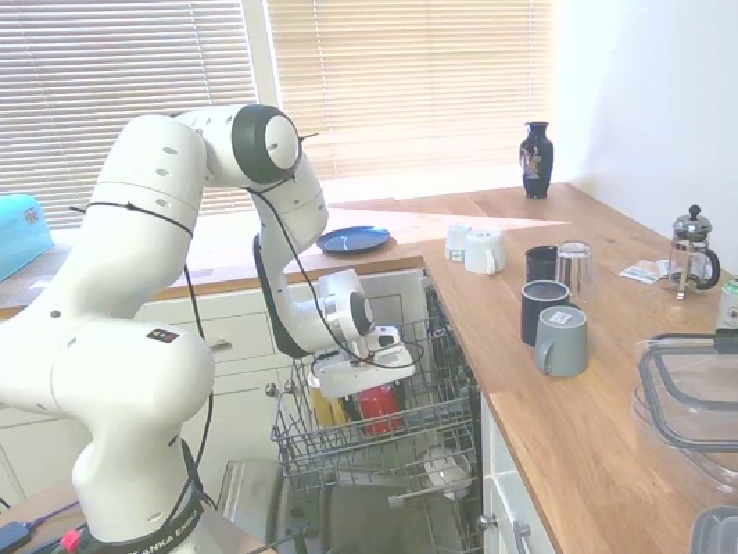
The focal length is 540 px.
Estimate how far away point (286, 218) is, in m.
0.840
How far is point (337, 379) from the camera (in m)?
1.115
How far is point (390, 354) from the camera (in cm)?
112.5
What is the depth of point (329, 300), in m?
0.993
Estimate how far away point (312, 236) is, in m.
0.874
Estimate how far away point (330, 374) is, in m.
1.114
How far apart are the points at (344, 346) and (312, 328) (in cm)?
12.5
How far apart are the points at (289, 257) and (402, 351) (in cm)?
34.0
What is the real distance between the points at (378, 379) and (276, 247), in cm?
38.5
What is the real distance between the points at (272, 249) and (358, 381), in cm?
37.0
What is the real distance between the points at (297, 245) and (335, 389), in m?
0.373
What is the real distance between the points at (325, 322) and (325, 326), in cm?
0.8
